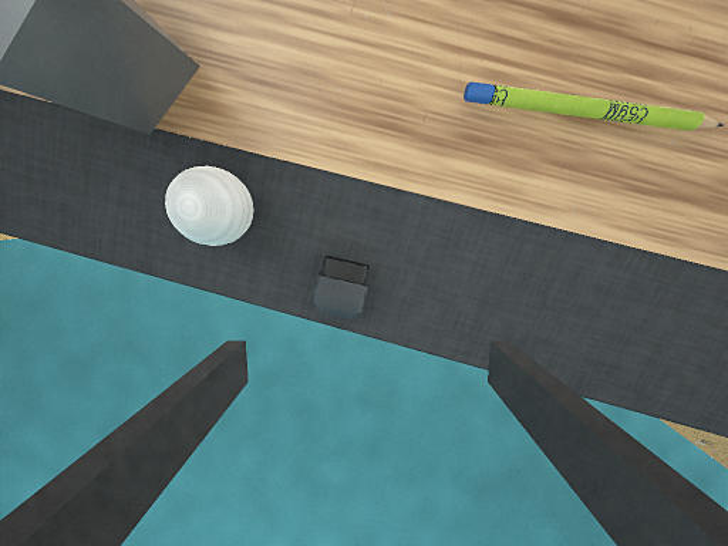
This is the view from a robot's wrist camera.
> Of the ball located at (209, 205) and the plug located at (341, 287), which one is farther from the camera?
The plug
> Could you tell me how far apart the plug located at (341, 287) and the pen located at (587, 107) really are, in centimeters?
15.5 cm
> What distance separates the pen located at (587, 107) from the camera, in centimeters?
14.2 cm
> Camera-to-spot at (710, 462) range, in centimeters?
63.9 cm
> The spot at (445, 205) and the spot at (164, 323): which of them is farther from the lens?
The spot at (164, 323)
